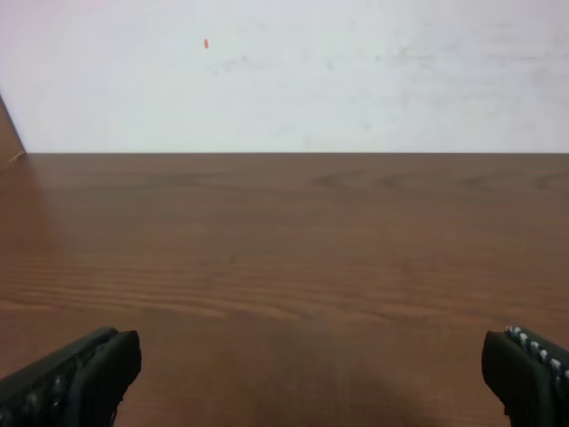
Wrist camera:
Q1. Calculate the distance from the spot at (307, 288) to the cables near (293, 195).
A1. The camera can't see the cables from here.

